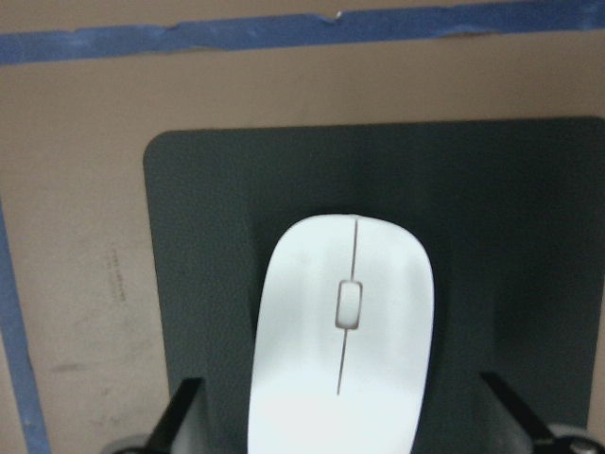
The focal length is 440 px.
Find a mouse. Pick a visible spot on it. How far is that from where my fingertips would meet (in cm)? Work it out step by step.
Where the fingertips would meet: at (337, 388), depth ≈ 16.0 cm
Mouse: at (345, 326), depth ≈ 14.2 cm
Forward = object depth - fingertip depth = 14.2 - 16.0 = -1.8 cm
Right of the fingertips ≈ 0.1 cm
Down from the fingertips ≈ -2.7 cm
Distance = √(forward² + right² + down²) = √((-1.8)² + 0.1² + (-2.7)²) = 3.2 cm
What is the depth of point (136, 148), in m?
0.15
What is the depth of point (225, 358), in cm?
17.0
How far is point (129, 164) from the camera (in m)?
0.15
